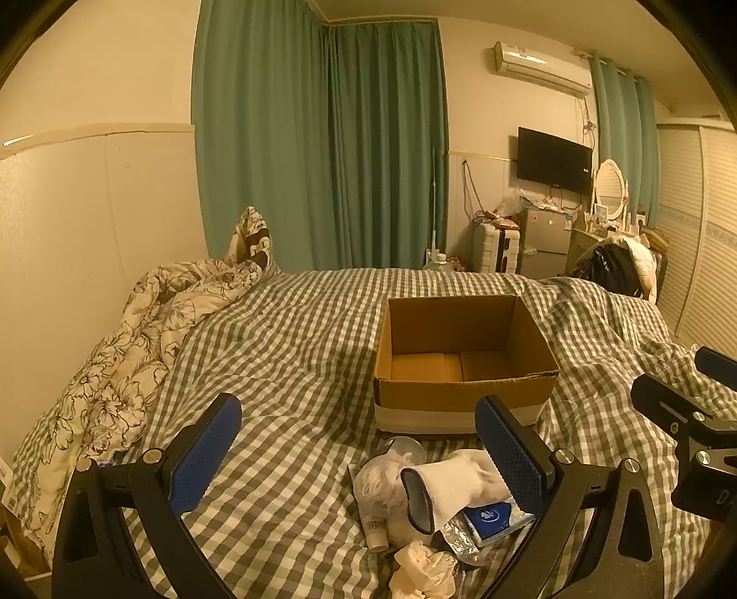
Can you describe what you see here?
An open cardboard box sits on a bed with a checked cover, with a small pile of odds and ends in front of it and green curtains, a wall-mounted screen and an air conditioner behind.
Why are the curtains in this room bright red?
They aren't red; the curtains are green.
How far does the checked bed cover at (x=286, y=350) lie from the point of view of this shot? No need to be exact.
I'd say 0.50 metres.
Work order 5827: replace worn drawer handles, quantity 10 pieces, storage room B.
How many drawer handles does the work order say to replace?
The work order says to replace 10 drawer handles.
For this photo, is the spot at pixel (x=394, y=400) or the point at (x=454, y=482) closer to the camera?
The point at (x=454, y=482) is closer to the camera.
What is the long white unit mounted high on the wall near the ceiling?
An air conditioner.
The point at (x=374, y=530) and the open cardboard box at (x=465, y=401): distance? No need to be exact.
The distance is about 0.17 metres.
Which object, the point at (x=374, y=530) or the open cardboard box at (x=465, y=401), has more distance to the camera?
It would be the open cardboard box.
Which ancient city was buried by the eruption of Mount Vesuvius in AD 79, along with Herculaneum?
Pompeii was buried by that eruption along with Herculaneum.
